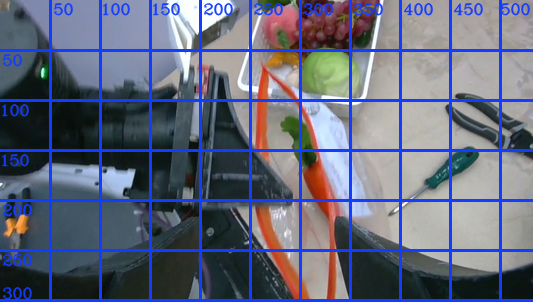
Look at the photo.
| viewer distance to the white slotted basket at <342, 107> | 44 cm |
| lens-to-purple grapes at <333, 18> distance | 43 cm |
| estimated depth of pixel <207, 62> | 60 cm |
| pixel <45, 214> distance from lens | 56 cm |
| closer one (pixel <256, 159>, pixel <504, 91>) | pixel <256, 159> |
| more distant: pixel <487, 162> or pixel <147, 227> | pixel <147, 227> |
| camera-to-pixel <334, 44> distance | 47 cm |
